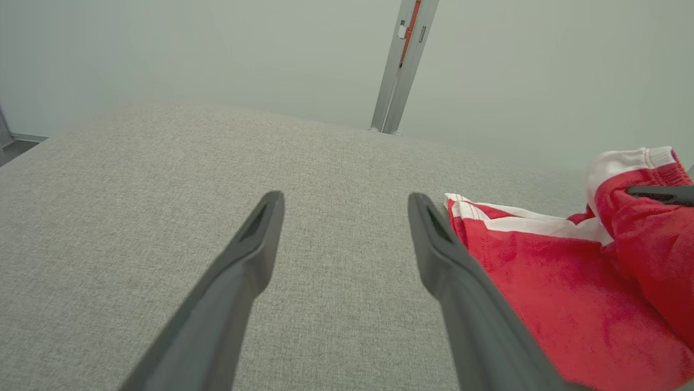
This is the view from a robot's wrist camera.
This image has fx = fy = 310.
Query: Of the surface at column 53, row 53 and the surface at column 555, row 279, which is a longer way from the camera?
Result: the surface at column 53, row 53
Query: Camera-to-surface at column 574, row 9 range? Round it.
Result: around 67 cm
Query: The surface at column 176, row 41 is how far from the camera? Round it.
Result: around 68 cm
Query: Tell me the distance from the viewpoint to the surface at column 386, row 5. Round it.
Result: around 66 cm
